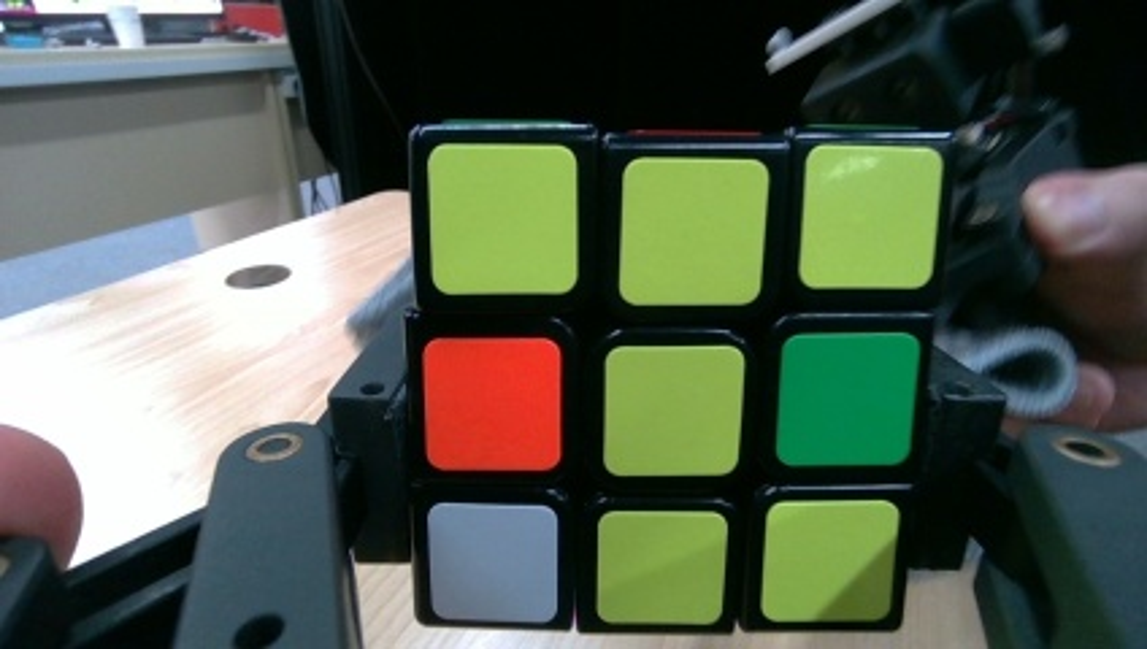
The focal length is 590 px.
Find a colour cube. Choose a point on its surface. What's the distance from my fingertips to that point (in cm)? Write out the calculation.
Where the fingertips would meet: pixel (622, 363), depth: about 11.4 cm
Colour cube: pixel (680, 279), depth: about 6.9 cm
Forward = object depth - fingertip depth = 6.9 - 11.4 = -4.5 cm
Right of the fingertips: about 0.3 cm
Down from the fingertips: about -1.3 cm
Total distance = sqrt(forward^2 + right^2 + down^2) = sqrt((-4.5)^2 + 0.3^2 + (-1.3)^2) = 4.7 cm
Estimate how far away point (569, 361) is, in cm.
7.2
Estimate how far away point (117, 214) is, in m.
1.393
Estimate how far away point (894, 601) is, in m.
0.077
